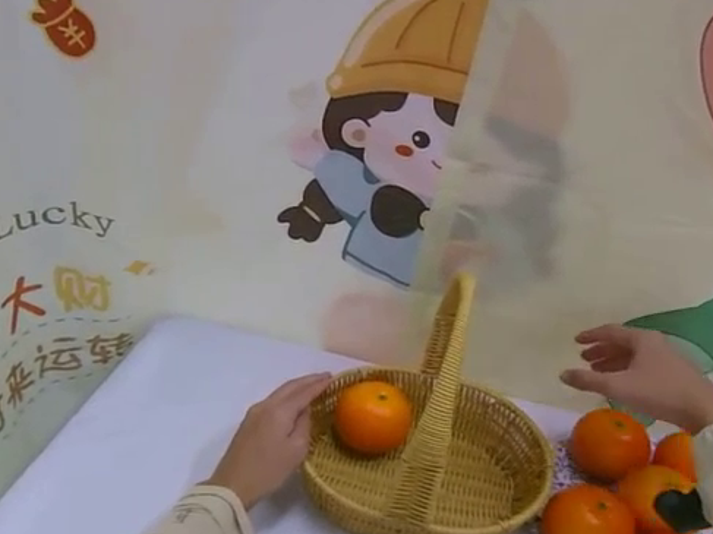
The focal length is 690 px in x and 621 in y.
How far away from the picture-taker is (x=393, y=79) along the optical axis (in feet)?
2.02

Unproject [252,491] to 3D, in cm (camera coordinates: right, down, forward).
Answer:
(-8.5, 20.4, 56.1)

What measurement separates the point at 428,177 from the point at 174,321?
383 mm

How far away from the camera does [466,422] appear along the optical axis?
71.6 cm

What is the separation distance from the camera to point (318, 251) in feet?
2.48

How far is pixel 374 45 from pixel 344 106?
71mm

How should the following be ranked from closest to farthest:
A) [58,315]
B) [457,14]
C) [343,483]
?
[457,14], [343,483], [58,315]

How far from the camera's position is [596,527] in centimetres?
58.6

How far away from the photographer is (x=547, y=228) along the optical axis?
640 millimetres

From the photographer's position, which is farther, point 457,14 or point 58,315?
point 58,315

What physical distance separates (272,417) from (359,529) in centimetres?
13.6

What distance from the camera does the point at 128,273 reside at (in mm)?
764

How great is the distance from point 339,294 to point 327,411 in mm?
150

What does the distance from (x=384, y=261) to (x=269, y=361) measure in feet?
0.66

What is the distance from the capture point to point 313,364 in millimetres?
806

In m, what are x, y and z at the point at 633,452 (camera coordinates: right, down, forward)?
(0.269, 0.201, 0.669)

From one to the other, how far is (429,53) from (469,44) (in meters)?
0.04

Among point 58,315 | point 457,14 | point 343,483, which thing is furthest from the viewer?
point 58,315

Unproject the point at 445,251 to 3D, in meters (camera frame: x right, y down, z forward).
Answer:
(0.089, -0.017, 0.691)

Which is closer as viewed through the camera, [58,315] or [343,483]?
[343,483]

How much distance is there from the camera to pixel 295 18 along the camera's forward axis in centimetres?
60.1

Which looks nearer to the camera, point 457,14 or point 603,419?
point 457,14

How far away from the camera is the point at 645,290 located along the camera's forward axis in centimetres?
65.8
